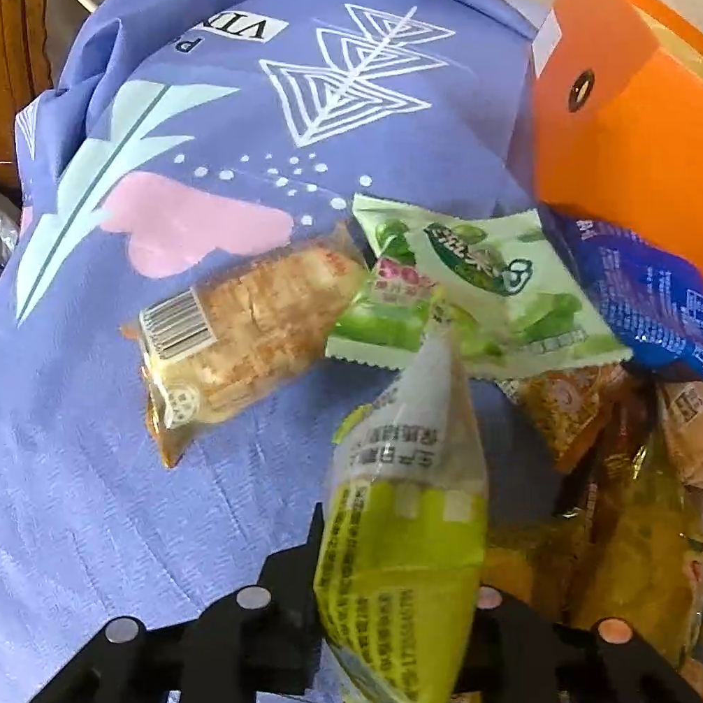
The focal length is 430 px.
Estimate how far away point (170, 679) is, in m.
0.064
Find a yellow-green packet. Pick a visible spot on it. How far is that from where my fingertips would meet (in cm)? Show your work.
Where the fingertips would meet: pixel (364, 523), depth ≈ 13.1 cm
Yellow-green packet: pixel (404, 525), depth ≈ 7.7 cm
Ahead = object depth - fingertip depth = 7.7 - 13.1 = -5.4 cm
Right of the fingertips ≈ 0.7 cm
Down from the fingertips ≈ -1.4 cm
Total distance = sqrt(ahead^2 + right^2 + down^2) = sqrt((-5.4)^2 + 0.7^2 + (-1.4)^2) = 5.6 cm
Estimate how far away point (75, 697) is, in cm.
4.7
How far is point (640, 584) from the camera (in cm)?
10.3
